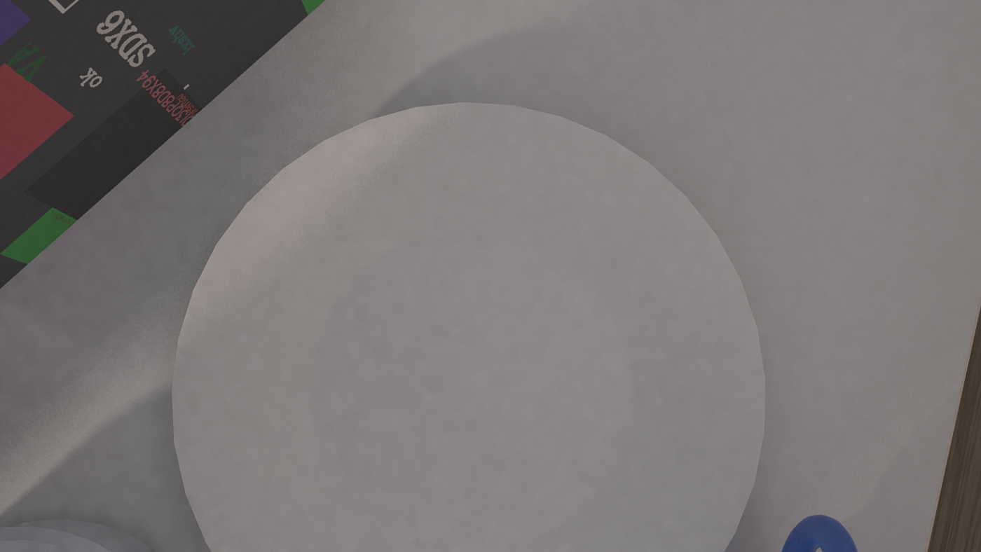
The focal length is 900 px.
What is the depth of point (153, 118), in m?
0.34
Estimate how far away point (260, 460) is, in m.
0.33
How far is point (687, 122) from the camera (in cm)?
36.4
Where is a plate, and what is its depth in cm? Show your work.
Location: (469, 350)
Opposite edges: (182, 327), (756, 327)
Size in pixels = 756 - 182 = 574 px
Real size ≈ 21.0 cm
Depth = focal length * real size / size in pixels = 900 * 21.0 / 574 = 32.9 cm
